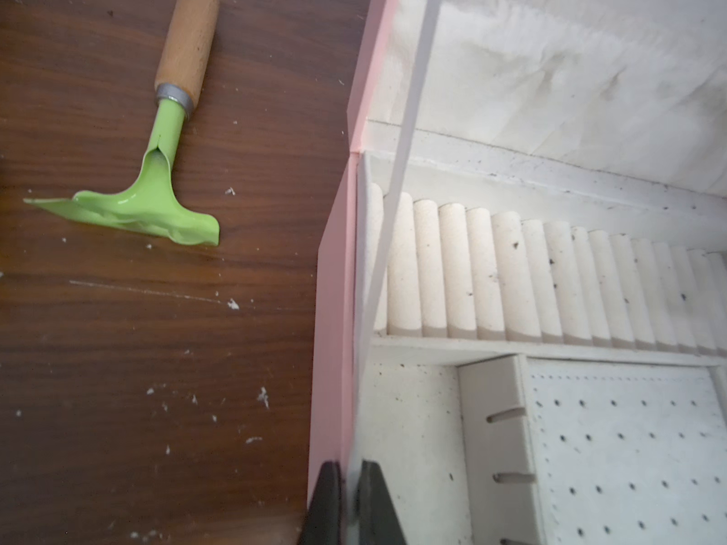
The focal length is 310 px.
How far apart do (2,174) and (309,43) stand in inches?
8.01

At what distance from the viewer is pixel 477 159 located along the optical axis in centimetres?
15.6

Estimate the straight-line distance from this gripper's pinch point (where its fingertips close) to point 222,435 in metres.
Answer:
0.08

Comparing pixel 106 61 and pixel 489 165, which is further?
pixel 106 61

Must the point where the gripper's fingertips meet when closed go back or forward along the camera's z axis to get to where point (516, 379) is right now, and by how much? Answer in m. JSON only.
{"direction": "forward", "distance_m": 0.037}

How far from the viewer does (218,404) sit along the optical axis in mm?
145

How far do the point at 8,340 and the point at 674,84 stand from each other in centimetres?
31.1

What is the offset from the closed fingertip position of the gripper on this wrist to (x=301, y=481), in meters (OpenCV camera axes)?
(-0.025, 0.042, 0.054)

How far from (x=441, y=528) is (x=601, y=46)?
0.647 ft

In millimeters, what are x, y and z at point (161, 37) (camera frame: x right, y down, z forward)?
(-133, -143, 200)

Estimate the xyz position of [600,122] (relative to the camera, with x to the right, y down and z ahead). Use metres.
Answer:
(0.111, -0.066, 0.157)

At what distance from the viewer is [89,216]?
14.9cm

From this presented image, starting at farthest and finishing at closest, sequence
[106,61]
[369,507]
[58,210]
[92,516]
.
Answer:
[106,61]
[58,210]
[92,516]
[369,507]

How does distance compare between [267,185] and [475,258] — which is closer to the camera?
[475,258]

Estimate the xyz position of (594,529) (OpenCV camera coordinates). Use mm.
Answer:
(88, 92, 117)

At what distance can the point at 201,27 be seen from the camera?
19.9 centimetres

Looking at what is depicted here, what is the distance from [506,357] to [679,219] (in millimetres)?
144

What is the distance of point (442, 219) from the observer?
163mm

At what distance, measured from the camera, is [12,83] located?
162 millimetres

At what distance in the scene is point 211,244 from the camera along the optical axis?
6.60 inches

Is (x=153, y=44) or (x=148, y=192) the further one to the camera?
(x=153, y=44)

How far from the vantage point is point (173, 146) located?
0.559 feet

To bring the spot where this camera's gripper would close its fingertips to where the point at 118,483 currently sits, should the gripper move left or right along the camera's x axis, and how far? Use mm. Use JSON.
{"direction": "left", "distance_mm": 103}

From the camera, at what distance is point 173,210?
0.16 m

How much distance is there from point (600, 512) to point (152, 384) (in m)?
0.20

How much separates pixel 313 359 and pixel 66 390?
113mm

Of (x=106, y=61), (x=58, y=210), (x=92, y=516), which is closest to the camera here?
(x=92, y=516)
